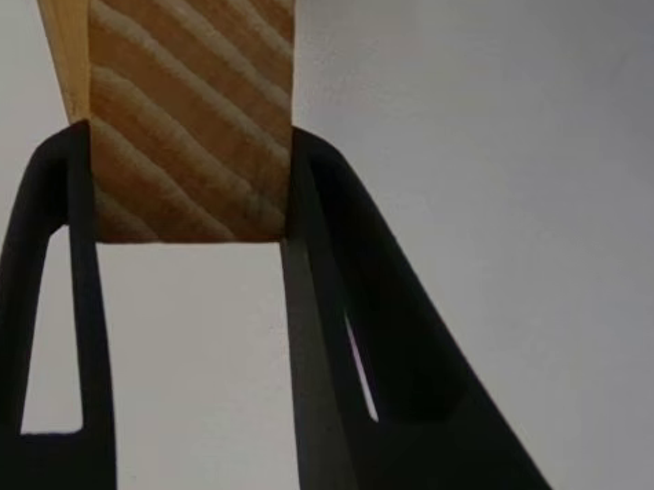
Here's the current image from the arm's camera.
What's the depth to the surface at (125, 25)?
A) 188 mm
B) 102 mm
B
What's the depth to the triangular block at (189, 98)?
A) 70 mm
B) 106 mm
B
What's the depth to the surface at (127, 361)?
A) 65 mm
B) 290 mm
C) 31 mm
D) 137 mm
B
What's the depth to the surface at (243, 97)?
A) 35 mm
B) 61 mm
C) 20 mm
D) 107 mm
D
